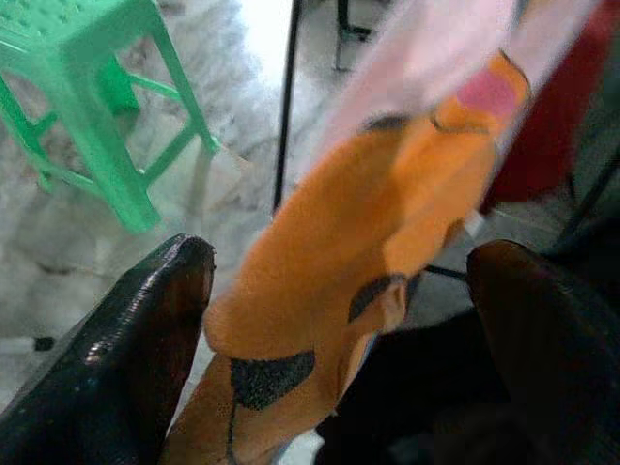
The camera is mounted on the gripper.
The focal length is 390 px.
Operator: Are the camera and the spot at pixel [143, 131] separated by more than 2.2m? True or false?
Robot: false
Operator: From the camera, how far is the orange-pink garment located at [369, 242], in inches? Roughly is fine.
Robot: Roughly 3in.
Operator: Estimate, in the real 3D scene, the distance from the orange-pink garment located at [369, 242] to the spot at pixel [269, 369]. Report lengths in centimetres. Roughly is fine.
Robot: My estimate is 3cm.
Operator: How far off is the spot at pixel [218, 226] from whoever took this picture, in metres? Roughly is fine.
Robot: Maybe 0.92m.
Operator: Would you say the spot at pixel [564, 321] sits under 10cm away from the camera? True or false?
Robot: true
